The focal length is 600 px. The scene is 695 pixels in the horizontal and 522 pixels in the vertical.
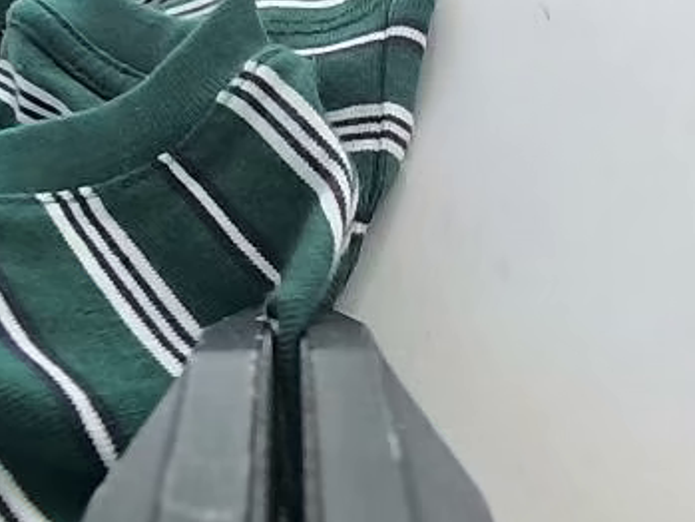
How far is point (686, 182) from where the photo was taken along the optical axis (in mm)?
99

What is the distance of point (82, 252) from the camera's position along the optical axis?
0.106m

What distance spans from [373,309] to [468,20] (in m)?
0.061

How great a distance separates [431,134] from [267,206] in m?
0.034

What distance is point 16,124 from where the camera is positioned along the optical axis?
0.453 feet

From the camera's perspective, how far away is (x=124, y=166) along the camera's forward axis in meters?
0.111

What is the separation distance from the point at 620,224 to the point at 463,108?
1.37 inches

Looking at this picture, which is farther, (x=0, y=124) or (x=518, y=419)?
(x=0, y=124)

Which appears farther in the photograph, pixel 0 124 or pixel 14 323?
pixel 0 124

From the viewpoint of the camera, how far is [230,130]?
11.0 centimetres

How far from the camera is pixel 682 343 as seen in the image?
0.091m

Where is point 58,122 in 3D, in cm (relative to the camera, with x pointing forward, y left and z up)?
(11.1, 5.5, 2.6)

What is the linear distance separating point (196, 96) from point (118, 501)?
3.06 inches

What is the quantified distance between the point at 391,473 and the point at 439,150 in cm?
6.8

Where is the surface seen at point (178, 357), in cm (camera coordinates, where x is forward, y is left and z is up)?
(10.0, 2.9, -1.7)

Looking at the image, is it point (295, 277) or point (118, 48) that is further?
point (118, 48)

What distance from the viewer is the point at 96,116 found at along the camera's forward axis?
112 millimetres

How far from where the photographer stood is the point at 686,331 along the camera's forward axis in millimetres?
91

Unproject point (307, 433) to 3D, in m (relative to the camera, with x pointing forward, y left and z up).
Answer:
(0.065, 0.004, -0.019)

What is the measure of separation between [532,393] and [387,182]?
46 mm

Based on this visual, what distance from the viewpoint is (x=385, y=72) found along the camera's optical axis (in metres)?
0.123
